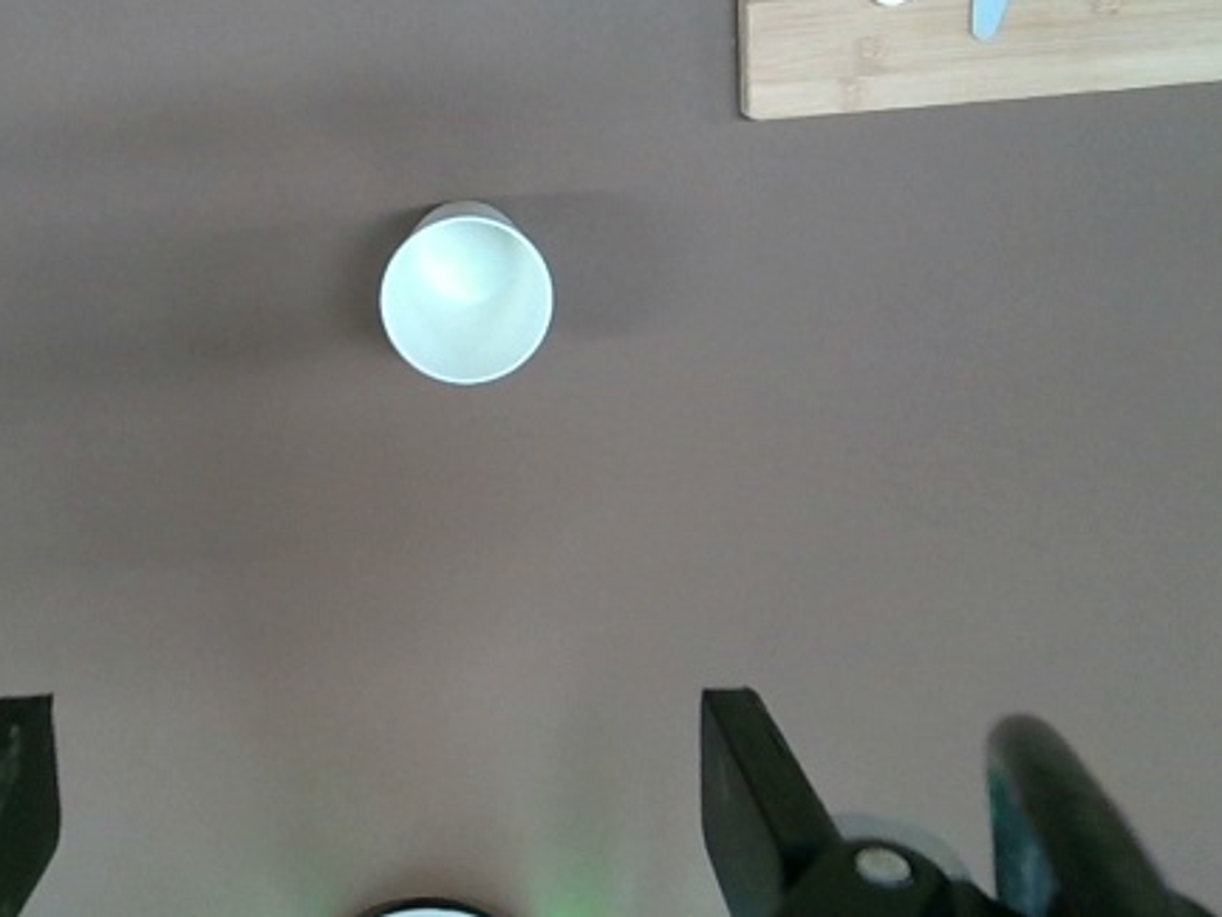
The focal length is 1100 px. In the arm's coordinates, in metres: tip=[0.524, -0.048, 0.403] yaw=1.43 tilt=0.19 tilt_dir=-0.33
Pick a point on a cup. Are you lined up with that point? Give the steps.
Cup: pixel (465, 290)
Going straight down, the gripper lands at: (444, 217)
Offset right in the picture ≈ 0.008 m
Offset up in the picture ≈ -0.051 m
Picture right, in the arm's axes = (cos(yaw), sin(yaw)) = (cos(1.43), sin(1.43)) = (0.140, 0.990)
Picture up, in the arm's axes = (-sin(yaw), cos(yaw)) = (-0.990, 0.140)
Move = offset right × picture right + offset up × picture up = 0.008 × (0.140, 0.990) + (-0.051) × (-0.990, 0.140) = (0.052, 0.001) m
Goal = tip + move = (0.524, -0.048) + (0.052, 0.001) = (0.576, -0.047) m
Length of the move = √(0.052² + 0.001²) = 0.052 m
Lined up (within 0.02 m)? 0.052 ≥ 0.02, so no
